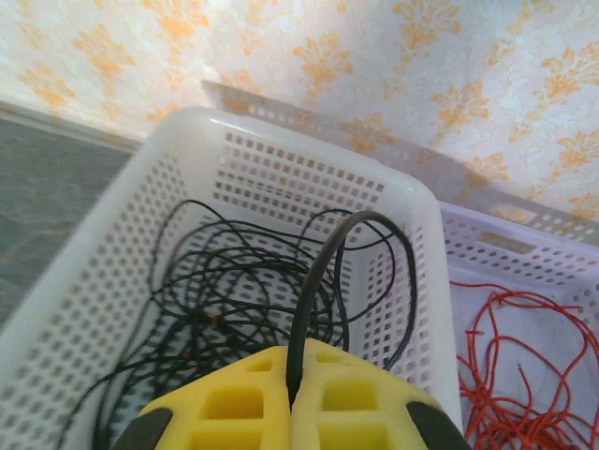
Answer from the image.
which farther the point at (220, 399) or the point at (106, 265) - The point at (106, 265)
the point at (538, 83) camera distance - 0.335 m
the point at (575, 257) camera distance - 0.407 m
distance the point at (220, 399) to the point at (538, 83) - 0.391 m
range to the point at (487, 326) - 0.401 m
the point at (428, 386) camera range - 0.245 m
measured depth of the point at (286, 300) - 0.352 m
